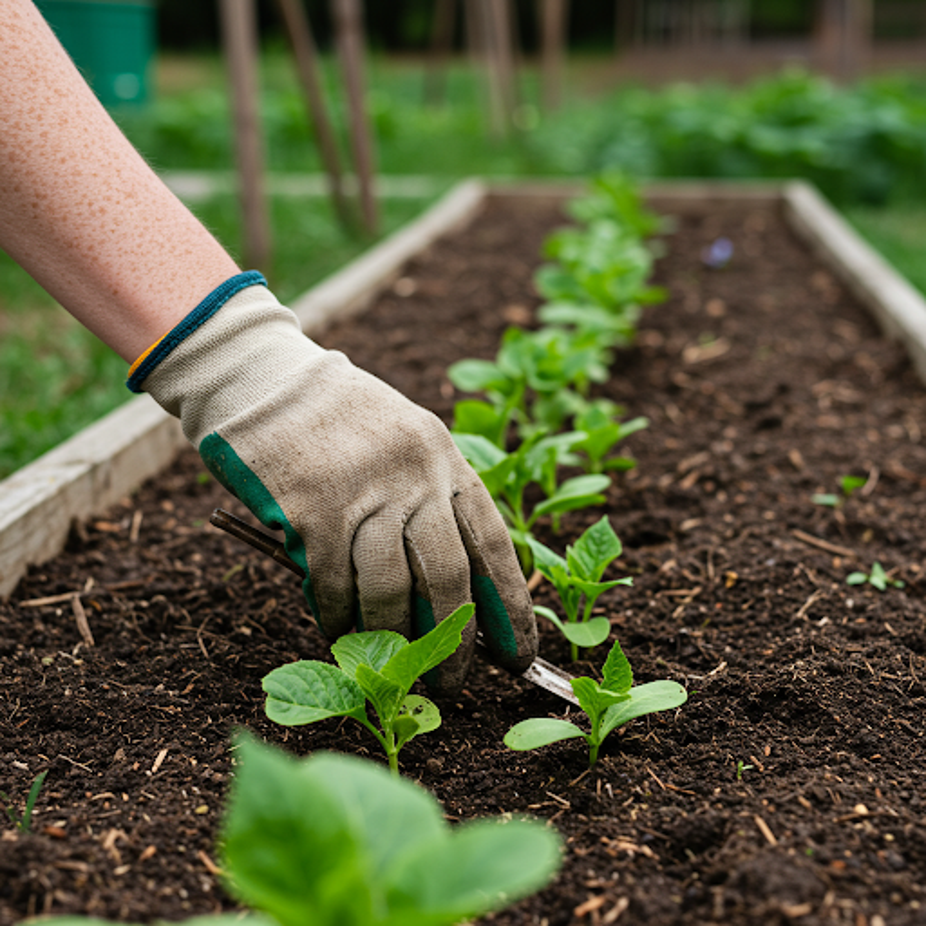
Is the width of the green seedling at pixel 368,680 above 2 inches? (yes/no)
Yes.
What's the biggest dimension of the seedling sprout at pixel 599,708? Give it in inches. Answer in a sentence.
It comes to about 2.8 inches.
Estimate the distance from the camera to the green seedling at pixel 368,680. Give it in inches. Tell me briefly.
Roughly 22.8 inches from the viewpoint.
